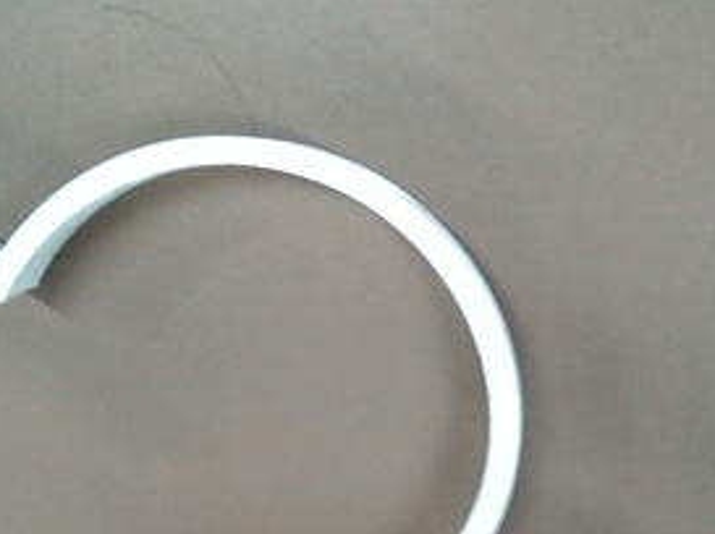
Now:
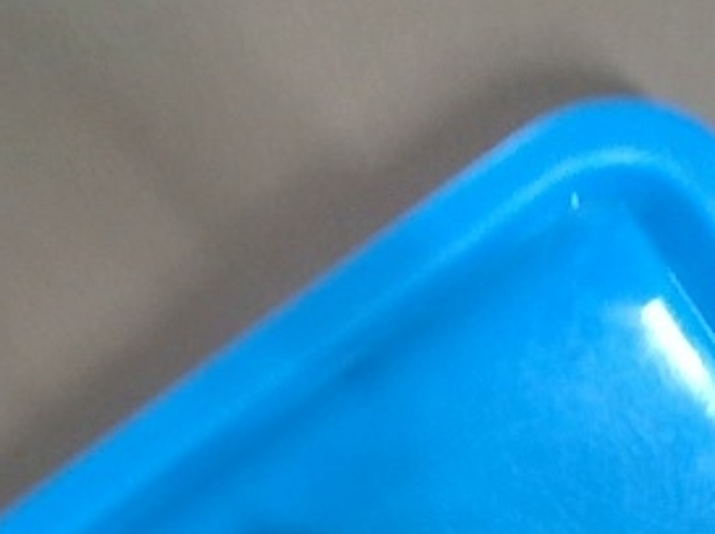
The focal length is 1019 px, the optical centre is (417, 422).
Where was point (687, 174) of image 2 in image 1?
out of view
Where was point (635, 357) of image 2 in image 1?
out of view
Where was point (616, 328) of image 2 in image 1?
out of view
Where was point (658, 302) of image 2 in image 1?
out of view
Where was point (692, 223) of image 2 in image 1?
out of view
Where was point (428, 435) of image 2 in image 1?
out of view
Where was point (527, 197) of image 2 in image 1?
out of view
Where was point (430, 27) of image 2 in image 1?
out of view
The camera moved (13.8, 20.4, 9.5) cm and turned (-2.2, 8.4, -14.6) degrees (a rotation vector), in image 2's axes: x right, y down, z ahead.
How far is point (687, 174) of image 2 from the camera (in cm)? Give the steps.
Match in image 1: out of view, so can't triangulate
Depth by eye ≈ 22.4 cm
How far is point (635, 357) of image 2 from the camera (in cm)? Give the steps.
Match in image 1: out of view, so can't triangulate
Depth by eye ≈ 26.6 cm
